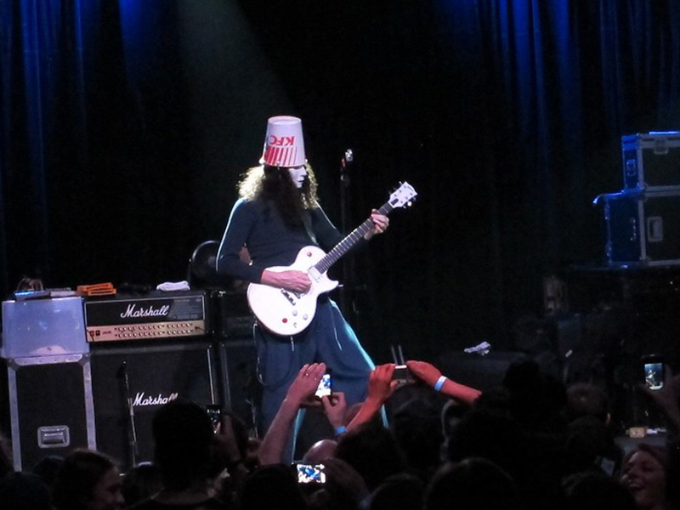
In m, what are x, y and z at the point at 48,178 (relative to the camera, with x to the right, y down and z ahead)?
(-2.08, -0.55, 13.96)

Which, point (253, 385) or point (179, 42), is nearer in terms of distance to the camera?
point (253, 385)

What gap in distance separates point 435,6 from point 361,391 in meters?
5.48

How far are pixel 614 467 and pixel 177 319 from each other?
559 cm

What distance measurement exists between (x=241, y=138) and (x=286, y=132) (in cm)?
417

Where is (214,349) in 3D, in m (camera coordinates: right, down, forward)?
(-0.75, 0.57, 11.76)

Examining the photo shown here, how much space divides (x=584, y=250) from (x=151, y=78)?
3729mm

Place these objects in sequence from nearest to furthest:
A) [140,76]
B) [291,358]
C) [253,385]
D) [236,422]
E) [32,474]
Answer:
[32,474], [236,422], [291,358], [253,385], [140,76]

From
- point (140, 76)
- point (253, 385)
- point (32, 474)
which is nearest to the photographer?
point (32, 474)

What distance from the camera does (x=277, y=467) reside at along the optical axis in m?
5.02

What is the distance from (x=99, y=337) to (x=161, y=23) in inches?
133

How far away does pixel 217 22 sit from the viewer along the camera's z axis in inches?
569

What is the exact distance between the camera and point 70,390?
11347mm

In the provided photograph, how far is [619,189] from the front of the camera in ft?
50.5

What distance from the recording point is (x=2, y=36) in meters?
13.8

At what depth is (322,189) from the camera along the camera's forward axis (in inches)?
582

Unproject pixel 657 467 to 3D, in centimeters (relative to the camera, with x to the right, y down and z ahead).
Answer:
(93, 62, 571)

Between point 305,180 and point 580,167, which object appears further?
point 580,167

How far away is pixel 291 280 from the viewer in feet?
33.3

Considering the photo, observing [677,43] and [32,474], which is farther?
[677,43]

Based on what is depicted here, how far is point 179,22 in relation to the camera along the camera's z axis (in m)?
14.3

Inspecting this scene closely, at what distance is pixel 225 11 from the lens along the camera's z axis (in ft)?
47.5

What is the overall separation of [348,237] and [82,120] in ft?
13.4
